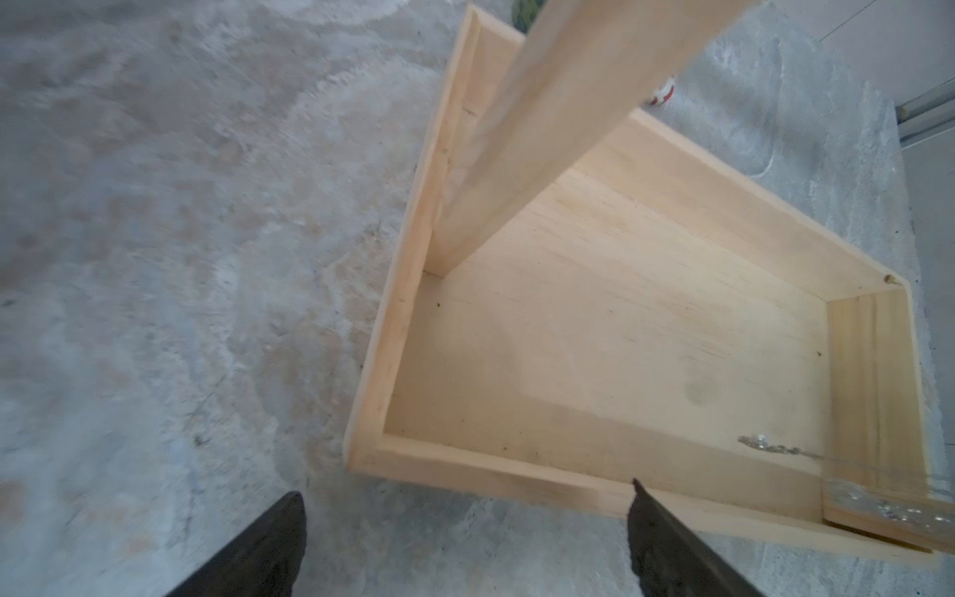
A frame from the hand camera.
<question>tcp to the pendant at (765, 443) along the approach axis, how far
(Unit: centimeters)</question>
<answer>Something like 8.2 cm.</answer>
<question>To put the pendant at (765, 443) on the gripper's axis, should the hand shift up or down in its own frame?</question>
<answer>You'd move down.</answer>
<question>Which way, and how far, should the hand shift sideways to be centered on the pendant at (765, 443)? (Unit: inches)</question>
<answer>My estimate is 6.9 in right.</answer>
